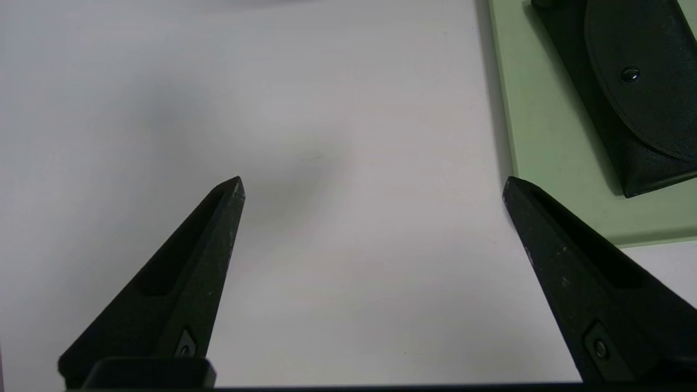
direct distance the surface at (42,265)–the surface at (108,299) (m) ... 0.06
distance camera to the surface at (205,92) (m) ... 0.28
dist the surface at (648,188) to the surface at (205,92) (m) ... 0.34
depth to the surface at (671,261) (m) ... 0.25
